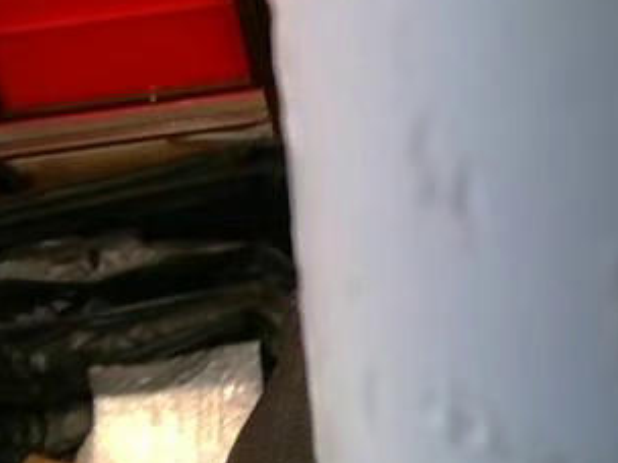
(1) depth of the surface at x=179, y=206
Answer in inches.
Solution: About 32.3 in from the camera.
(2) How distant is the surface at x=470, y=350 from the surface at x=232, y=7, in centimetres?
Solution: 93.5 cm or so.
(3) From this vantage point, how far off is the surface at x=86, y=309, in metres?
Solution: Depth: 0.815 m.
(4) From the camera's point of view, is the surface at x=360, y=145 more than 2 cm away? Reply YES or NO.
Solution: YES
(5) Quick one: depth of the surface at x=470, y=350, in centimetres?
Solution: About 4.9 cm.
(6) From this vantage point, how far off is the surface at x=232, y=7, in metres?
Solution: Approximately 0.939 m.
